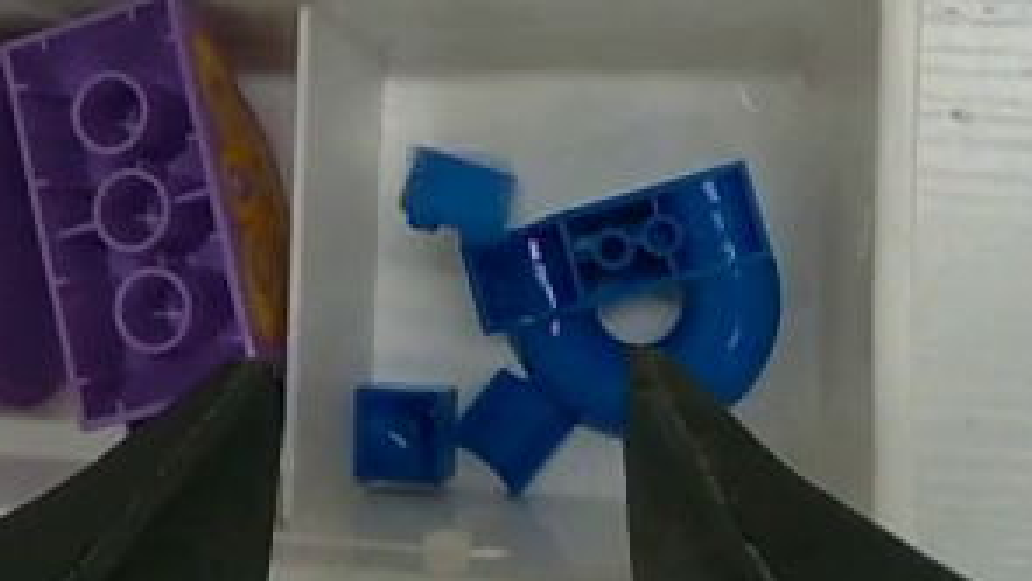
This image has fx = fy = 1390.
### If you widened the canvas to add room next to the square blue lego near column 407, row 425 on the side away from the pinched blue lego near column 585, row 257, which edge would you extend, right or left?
left

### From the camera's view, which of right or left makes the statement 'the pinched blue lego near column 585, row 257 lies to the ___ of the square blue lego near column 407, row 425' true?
right

